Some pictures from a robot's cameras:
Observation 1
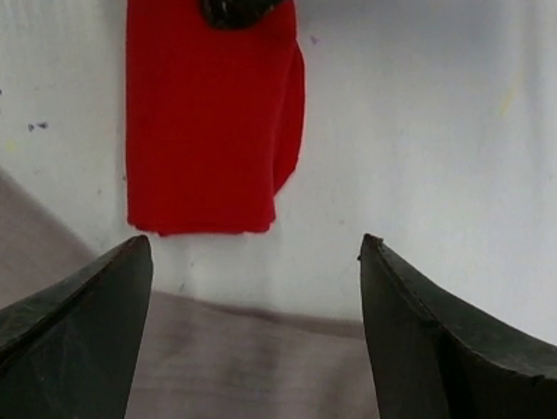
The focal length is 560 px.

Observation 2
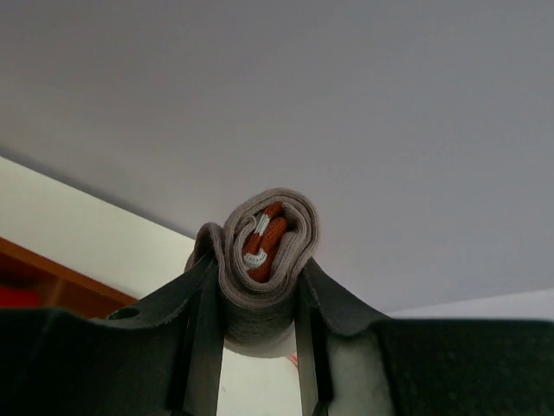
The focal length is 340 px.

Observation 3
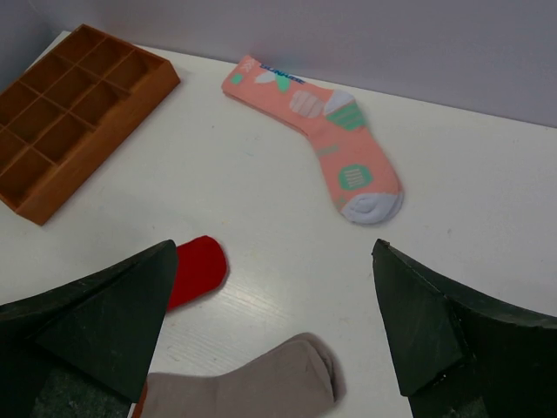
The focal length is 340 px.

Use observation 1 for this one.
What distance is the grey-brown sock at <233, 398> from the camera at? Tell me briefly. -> That's 8.7 in.
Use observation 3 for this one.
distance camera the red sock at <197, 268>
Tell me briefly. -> Roughly 18.2 in from the viewpoint.
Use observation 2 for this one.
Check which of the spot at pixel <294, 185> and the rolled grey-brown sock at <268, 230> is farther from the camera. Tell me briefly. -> The spot at pixel <294, 185> is further away.
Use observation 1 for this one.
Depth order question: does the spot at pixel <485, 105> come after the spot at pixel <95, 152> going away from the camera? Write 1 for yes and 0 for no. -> 1
